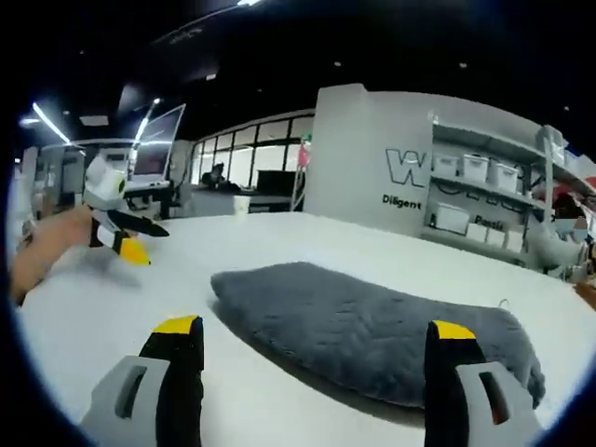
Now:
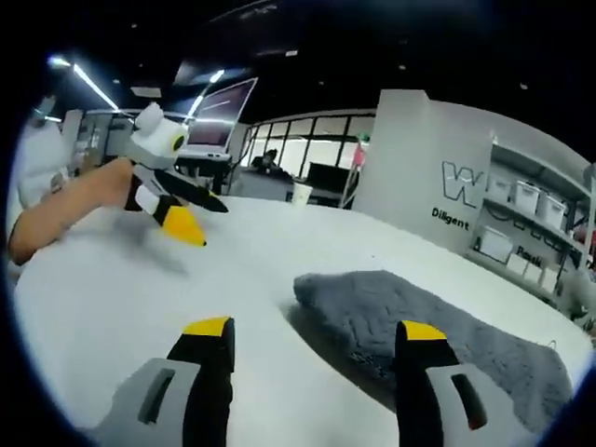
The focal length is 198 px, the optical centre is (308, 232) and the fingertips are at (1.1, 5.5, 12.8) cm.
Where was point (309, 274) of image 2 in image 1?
[224, 272]
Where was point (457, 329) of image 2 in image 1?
[364, 303]
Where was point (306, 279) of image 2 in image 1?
[220, 276]
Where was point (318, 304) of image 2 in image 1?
[226, 293]
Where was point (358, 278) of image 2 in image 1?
[269, 271]
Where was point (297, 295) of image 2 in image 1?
[214, 290]
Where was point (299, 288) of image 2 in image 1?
[214, 284]
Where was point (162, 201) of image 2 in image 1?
[117, 236]
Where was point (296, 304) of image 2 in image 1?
[215, 297]
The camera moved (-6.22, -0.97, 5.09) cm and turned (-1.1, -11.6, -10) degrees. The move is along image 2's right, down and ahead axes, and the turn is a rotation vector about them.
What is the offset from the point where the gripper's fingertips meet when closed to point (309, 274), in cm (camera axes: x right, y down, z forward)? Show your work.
In image 1: (224, 272)
Lens distortion: too large to triangulate
Estimated depth: about 18.0 cm
Right of the camera = (x - centre x) * depth / focal length = (309 - 308) * 18.0 / 198 = 0.1 cm
Down from the camera = (y - centre y) * depth / focal length = (274 - 232) * 18.0 / 198 = 3.8 cm
Offset = (right, down, depth) - fingertips = (0.1, 3.8, 18.0) - (1.1, 5.5, 12.8) = (-1.0, -1.7, 5.2) cm
Would the fingertips close on that exact spot? no
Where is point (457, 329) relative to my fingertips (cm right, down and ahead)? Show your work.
In image 1: (364, 303)
Lens distortion: too large to triangulate
Estimated depth: about 14.5 cm
Right of the camera: about 15.8 cm
Down from the camera: about 10.2 cm
Offset = (right, down, depth) - fingertips = (15.8, 10.2, 14.5) - (1.1, 5.5, 12.8) = (14.7, 4.7, 1.7) cm
Would the fingertips close on that exact spot? no
